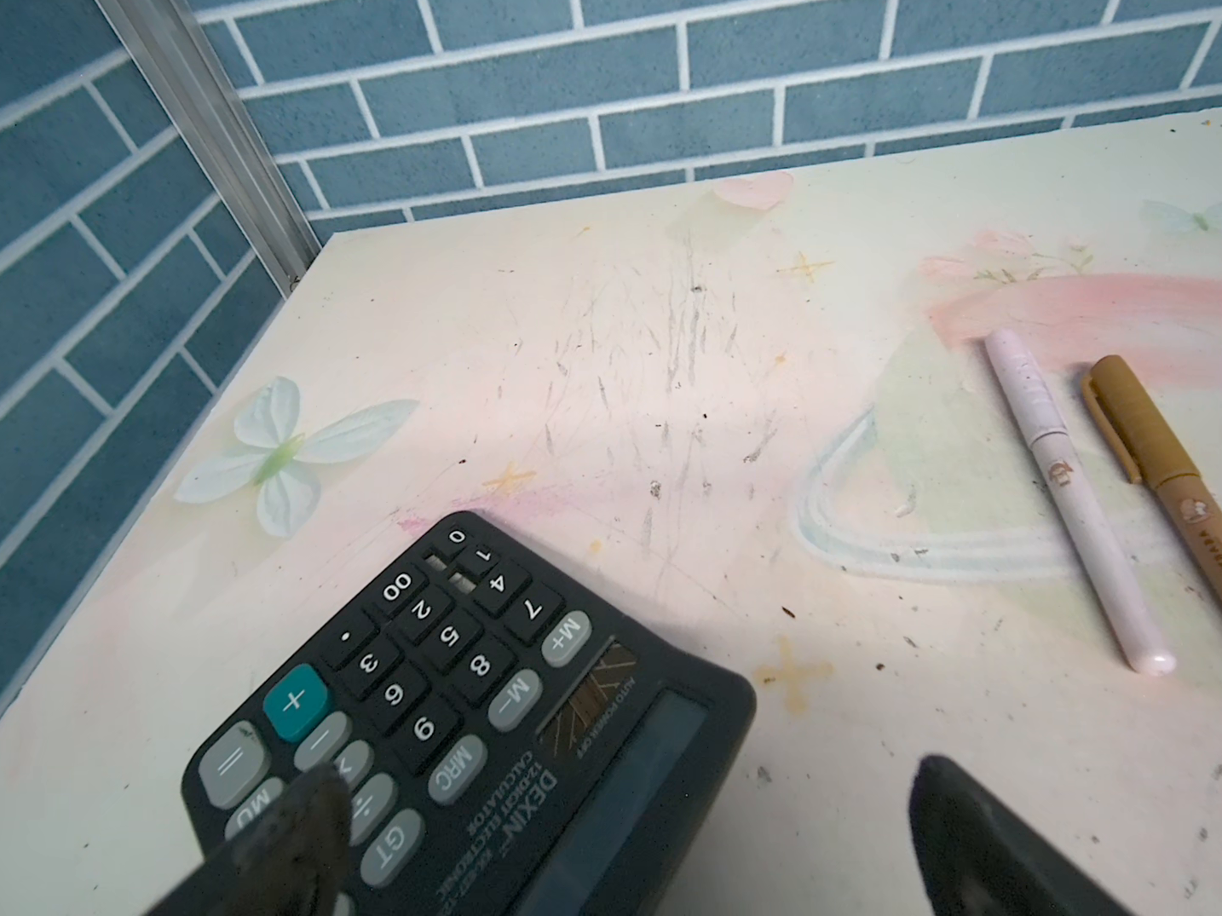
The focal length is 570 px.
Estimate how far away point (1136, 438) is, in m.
0.207
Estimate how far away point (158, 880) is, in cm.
17.2
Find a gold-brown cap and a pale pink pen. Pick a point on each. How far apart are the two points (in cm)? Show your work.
Gold-brown cap: pixel (1132, 423), depth ≈ 21.0 cm
Pale pink pen: pixel (1018, 374), depth ≈ 23.5 cm
Difference in the image plane ≈ 3.2 cm
Depth difference = 23.5 - 21.0 = 2.5 cm
Total distance = √(difference in the image plane² + depth difference²) = √(3.2² + 2.5²) = 4.1 cm
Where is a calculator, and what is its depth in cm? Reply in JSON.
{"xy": [530, 743], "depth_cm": 15.5}
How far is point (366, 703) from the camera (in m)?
0.174
